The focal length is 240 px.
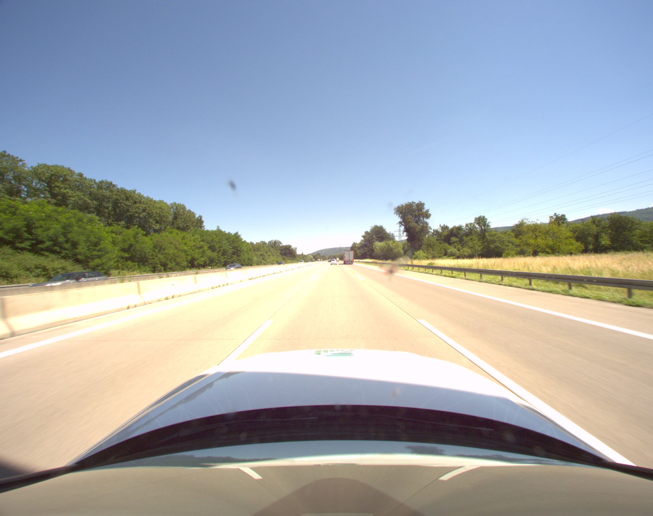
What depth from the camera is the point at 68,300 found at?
21.1ft

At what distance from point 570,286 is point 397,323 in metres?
11.5

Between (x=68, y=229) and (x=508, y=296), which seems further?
(x=68, y=229)

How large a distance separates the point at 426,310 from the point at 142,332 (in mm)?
7097

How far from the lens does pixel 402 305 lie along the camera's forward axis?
301 inches

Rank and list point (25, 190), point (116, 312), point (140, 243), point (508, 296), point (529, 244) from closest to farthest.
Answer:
point (116, 312) → point (508, 296) → point (140, 243) → point (529, 244) → point (25, 190)

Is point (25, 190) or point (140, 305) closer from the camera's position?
point (140, 305)

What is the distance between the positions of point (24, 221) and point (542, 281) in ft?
163

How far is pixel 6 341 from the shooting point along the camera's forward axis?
191 inches

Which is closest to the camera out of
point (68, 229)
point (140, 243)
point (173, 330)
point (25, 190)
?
point (173, 330)

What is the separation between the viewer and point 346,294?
10316mm

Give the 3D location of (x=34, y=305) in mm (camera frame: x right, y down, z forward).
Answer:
(-6916, 1139, 5704)

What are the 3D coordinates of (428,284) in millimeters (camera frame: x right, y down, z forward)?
(5368, 1550, 13519)

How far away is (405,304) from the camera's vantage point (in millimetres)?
7906

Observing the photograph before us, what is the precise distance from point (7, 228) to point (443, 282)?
44.0m

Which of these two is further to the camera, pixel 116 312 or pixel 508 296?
pixel 508 296

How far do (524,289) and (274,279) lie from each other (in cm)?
1533

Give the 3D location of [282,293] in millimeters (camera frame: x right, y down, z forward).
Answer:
(-2172, 1642, 10921)

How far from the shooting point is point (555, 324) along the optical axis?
5.34 metres

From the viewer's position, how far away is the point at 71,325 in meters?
5.99

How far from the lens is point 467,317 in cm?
609

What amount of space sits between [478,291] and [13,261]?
39520mm

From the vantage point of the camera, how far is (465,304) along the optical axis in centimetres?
772
